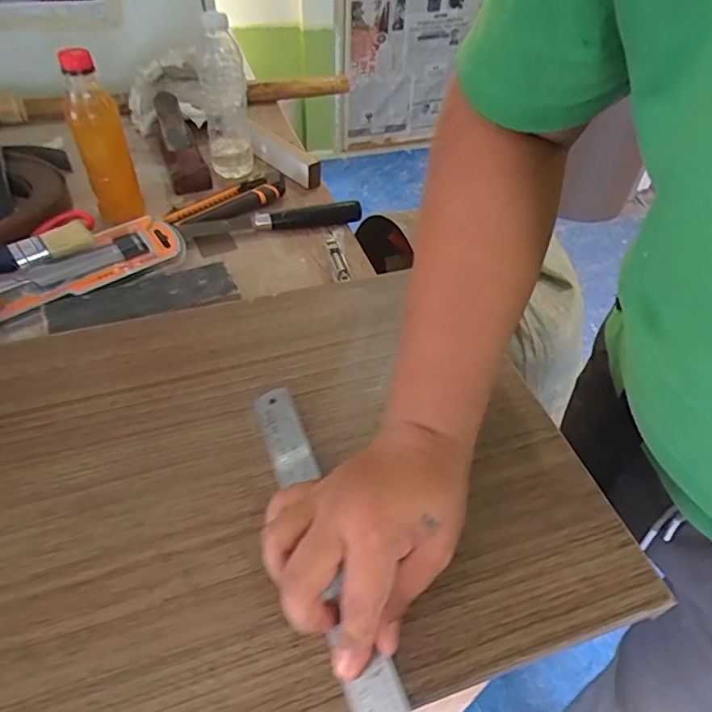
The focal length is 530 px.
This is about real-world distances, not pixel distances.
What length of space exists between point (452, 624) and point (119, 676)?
18.9 centimetres

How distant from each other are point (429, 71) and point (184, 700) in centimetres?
244.3

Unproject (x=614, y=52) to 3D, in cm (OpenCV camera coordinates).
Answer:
(12.4, -14.5, 25.1)

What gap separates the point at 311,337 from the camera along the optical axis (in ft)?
1.510

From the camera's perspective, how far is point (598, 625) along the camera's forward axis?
1.035 feet

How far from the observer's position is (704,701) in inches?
18.79

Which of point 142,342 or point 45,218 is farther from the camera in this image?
point 45,218

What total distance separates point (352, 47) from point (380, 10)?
0.161 meters

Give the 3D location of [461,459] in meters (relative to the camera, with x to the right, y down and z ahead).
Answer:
(0.063, 0.062, 0.313)

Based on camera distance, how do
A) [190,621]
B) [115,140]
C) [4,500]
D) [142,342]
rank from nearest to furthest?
[190,621] → [4,500] → [142,342] → [115,140]

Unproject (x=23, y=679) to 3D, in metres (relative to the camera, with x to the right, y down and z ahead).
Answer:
(-0.179, 0.174, 0.283)

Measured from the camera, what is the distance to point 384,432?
0.331 m

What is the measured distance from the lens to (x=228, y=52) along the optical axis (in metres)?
0.632

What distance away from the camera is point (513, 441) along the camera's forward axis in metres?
0.398

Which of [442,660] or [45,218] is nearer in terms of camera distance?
[442,660]

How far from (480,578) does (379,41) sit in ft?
7.344

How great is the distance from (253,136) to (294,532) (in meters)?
0.575

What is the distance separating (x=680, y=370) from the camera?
0.249 meters

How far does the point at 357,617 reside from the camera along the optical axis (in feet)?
0.901

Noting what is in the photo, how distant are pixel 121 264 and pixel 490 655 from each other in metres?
0.476

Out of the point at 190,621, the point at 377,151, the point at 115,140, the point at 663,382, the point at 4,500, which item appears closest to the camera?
the point at 663,382

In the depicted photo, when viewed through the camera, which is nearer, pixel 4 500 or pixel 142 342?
pixel 4 500

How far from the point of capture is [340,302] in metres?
0.493
